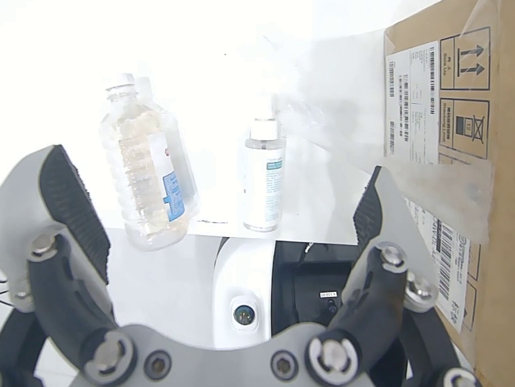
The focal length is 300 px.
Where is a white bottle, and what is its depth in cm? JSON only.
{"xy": [132, 134], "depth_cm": 28.2}
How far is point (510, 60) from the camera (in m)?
0.127
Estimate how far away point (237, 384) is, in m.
0.055
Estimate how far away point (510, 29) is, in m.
0.124
